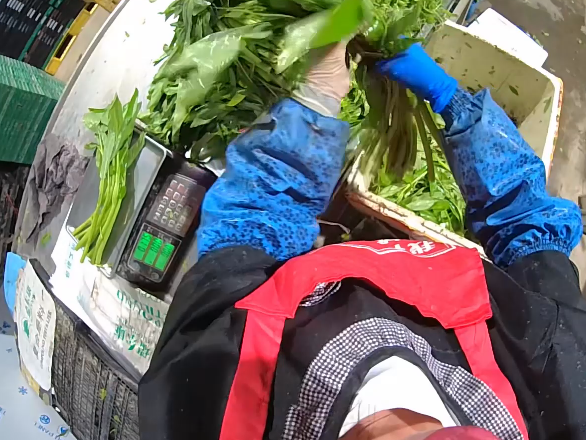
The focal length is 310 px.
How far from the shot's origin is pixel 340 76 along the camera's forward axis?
30.9cm

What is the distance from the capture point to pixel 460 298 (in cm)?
21.2

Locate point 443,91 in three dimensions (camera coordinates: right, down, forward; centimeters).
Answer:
(16.5, -14.9, 29.3)

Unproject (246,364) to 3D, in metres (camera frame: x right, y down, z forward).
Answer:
(-0.030, 0.089, 0.175)

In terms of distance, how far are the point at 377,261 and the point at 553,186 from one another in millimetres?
1495

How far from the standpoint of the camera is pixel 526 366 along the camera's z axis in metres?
0.14

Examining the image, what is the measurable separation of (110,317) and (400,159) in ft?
2.82

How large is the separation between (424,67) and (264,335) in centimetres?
32.6

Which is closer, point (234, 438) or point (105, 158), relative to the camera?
point (234, 438)

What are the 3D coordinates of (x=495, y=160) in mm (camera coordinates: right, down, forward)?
(212, -69, 270)

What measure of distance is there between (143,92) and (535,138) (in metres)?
1.13

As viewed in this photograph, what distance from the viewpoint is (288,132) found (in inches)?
11.79

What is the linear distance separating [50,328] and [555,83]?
175.0 cm

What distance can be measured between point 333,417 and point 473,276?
0.550ft

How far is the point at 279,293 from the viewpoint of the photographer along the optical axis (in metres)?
0.26

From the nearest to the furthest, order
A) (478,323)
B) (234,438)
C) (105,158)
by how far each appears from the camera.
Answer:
(234,438)
(478,323)
(105,158)

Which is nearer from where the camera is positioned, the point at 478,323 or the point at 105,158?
the point at 478,323

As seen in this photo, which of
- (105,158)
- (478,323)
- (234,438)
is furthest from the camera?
(105,158)

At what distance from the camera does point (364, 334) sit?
0.17 metres

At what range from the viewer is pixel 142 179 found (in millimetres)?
620

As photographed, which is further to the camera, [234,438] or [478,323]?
[478,323]

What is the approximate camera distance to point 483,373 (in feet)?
0.51

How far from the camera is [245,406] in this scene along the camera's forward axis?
0.509ft
